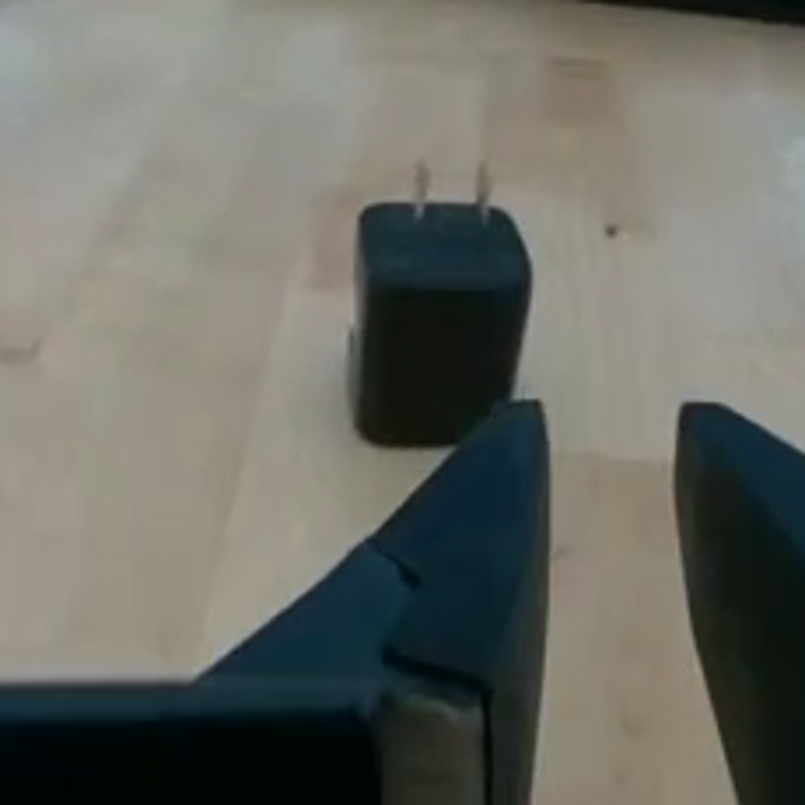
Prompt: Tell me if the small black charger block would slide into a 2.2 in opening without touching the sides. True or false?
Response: true

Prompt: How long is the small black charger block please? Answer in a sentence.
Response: I'd guess 2 in.

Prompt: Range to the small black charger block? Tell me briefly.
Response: 8 in.

